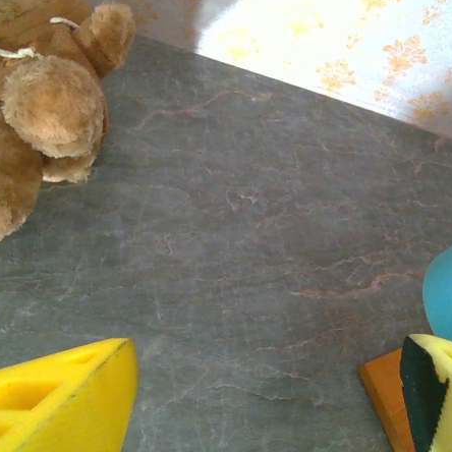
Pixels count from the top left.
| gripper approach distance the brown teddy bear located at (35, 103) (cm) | 18.9 |
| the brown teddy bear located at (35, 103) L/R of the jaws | left |
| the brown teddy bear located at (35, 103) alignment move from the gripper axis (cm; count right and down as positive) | -15.0, -2.2 |
